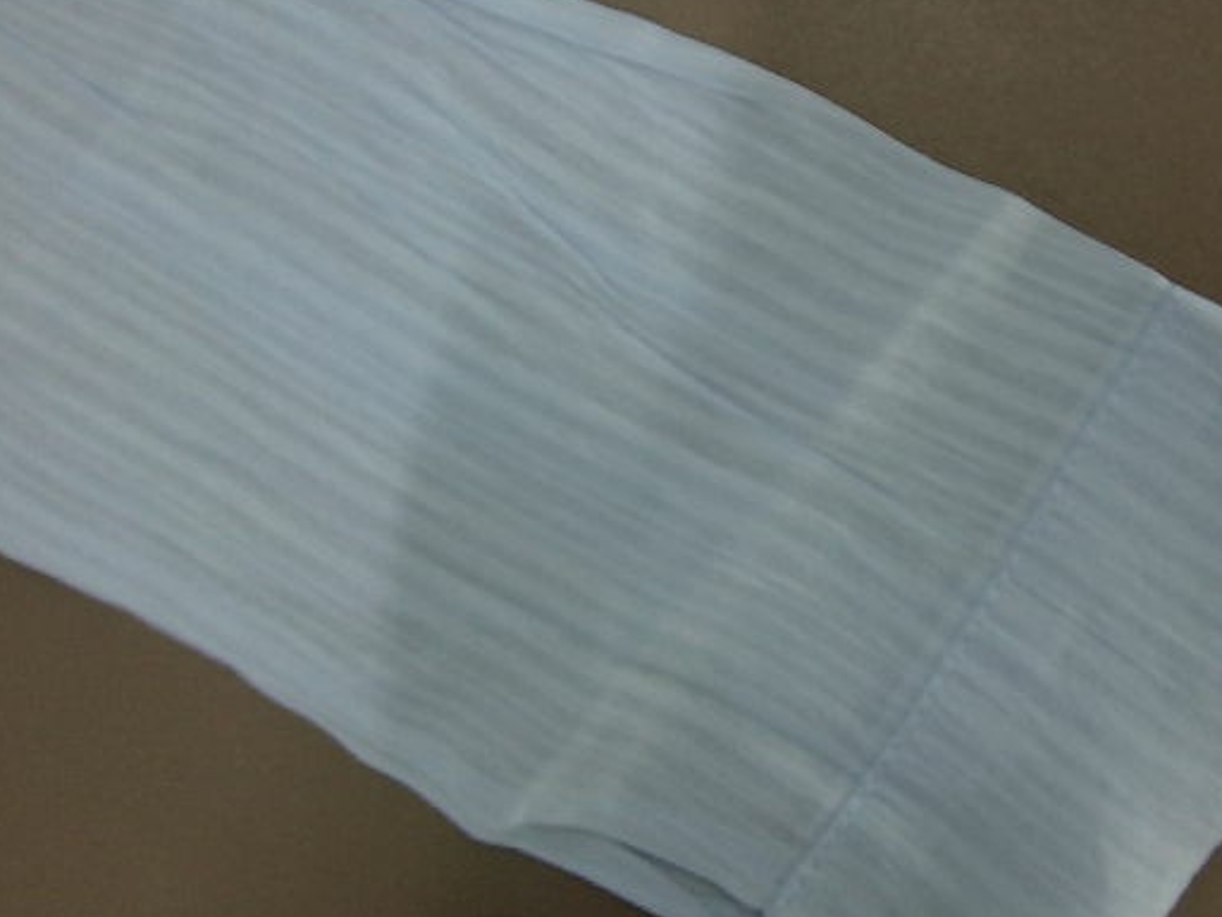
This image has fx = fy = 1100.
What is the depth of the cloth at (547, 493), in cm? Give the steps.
Actual size ~ 12.1 cm
Edges: (402, 779), (763, 73)
Size in pixels = sqrt((763 - 402)**2 + (779 - 73)**2) = 793 px
Depth = focal length * actual size / size in pixels = 1100 * 12.1 / 793 = 16.8 cm
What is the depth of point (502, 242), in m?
0.170
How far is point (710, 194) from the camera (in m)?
0.168
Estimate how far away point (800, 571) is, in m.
0.166
